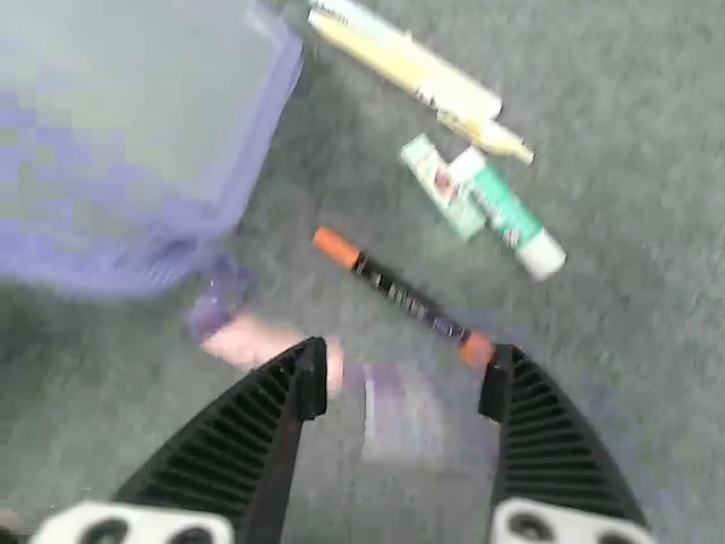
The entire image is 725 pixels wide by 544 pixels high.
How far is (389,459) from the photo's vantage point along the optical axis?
0.916ft

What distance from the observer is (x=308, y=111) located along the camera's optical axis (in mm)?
278

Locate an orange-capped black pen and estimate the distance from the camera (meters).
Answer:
(398, 297), 0.278 meters

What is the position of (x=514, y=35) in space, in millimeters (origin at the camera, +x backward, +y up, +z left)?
(-300, 139, -82)

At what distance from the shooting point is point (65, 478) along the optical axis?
0.846 feet

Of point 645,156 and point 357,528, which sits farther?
point 645,156

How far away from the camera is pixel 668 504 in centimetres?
30.4

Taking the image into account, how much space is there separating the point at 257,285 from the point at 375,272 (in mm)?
63

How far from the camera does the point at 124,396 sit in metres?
0.262

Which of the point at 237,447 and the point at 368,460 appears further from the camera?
the point at 368,460

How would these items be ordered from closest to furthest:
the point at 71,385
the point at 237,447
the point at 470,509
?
the point at 237,447 → the point at 71,385 → the point at 470,509

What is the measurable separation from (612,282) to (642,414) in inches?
3.14

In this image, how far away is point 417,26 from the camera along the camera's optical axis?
0.291 m

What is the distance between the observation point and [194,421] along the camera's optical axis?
97 mm

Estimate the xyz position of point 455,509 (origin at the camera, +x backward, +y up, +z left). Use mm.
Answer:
(-284, -131, -45)

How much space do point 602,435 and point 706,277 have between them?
0.385 feet

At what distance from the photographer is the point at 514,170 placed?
29.6 cm

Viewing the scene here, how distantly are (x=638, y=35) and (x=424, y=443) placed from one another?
0.908 ft

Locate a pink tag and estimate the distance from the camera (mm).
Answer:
[254,340], 270 mm

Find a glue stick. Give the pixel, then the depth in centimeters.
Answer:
(504, 218), 27.6 centimeters
